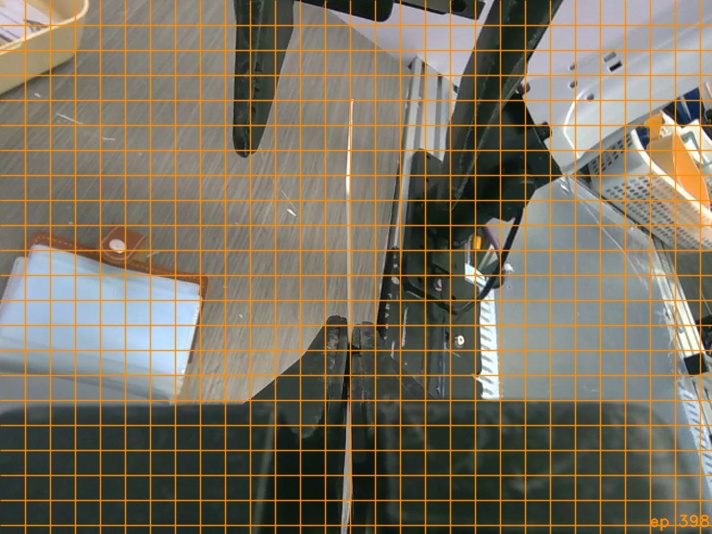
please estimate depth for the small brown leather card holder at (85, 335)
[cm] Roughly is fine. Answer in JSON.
{"estimate_cm": 26}
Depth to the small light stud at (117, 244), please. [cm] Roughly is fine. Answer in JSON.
{"estimate_cm": 28}
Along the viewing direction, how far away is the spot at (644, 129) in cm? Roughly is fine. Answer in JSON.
{"estimate_cm": 82}
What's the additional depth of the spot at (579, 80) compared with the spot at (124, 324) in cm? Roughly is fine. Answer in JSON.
{"estimate_cm": 10}
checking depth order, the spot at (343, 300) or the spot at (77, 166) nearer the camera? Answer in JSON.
{"estimate": "spot at (77, 166)"}
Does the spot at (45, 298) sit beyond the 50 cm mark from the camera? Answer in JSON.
{"estimate": false}
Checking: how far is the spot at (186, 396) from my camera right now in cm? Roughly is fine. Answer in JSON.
{"estimate_cm": 28}
